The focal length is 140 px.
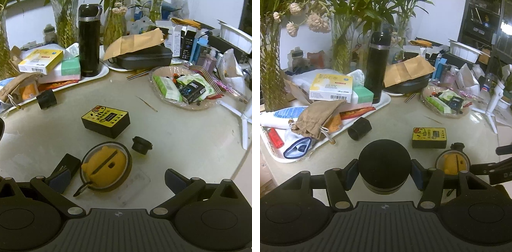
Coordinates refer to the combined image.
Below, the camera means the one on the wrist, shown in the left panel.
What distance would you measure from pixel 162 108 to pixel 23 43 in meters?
0.962

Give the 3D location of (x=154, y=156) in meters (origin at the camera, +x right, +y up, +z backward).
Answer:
(0.056, -0.058, -0.277)

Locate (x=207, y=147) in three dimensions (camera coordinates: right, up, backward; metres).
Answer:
(0.192, -0.048, -0.302)

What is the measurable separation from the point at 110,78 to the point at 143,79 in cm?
10.7

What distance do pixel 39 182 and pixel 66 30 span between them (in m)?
0.525

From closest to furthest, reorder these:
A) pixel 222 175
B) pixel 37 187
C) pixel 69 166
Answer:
pixel 37 187, pixel 69 166, pixel 222 175

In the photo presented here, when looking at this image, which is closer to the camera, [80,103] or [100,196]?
[100,196]

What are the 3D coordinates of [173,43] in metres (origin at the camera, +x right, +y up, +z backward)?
(0.225, 0.383, -0.570)

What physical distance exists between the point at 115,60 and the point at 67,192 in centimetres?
44.7

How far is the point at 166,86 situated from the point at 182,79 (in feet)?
0.343

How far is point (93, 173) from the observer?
20.0cm

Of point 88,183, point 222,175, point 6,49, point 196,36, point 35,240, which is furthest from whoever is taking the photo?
point 196,36

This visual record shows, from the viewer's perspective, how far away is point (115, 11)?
14.57 inches

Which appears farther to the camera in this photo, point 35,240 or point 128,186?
point 128,186

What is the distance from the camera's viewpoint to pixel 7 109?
0.968 feet

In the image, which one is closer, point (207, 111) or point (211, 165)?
point (211, 165)

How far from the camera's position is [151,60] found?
0.449 m

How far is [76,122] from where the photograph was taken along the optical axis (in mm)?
319

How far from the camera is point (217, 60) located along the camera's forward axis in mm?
512

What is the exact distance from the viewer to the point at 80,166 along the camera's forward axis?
23.7 centimetres

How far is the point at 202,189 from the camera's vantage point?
0.237 ft

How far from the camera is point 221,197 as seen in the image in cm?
6.0

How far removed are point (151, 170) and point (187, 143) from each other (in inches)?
4.47
